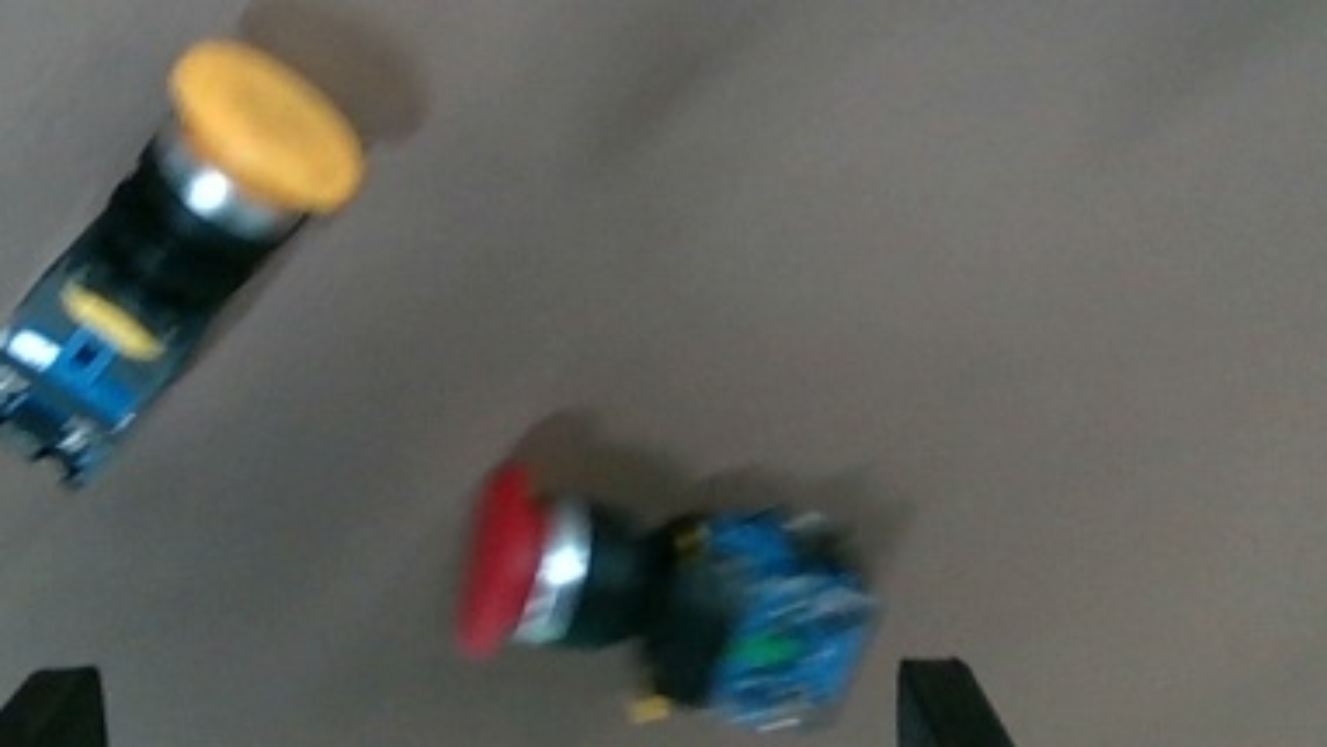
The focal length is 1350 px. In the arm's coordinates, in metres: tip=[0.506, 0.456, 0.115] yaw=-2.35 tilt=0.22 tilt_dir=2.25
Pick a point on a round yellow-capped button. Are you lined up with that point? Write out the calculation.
Round yellow-capped button: pixel (255, 123)
Where the gripper would land: (545, 310)
Offset right in the picture ≈ -0.046 m
Offset up in the picture ≈ 0.048 m
Picture right, in the arm's axes = (cos(yaw), sin(yaw)) = (cos(-2.35), sin(-2.35)) = (-0.703, -0.711)
Picture up, in the arm's axes = (-sin(yaw), cos(yaw)) = (0.711, -0.703)
Move = offset right · picture right + offset up · picture up = -0.046 · (-0.703, -0.711) + 0.048 · (0.711, -0.703) = (0.066, -0.001) m
Target = tip + move = (0.506, 0.456) + (0.066, -0.001) = (0.572, 0.455) m
Length of the move = √(0.066² + (-0.001)²) = 0.066 m
Lined up (within 0.02 m)? 0.066 ≥ 0.02, so no
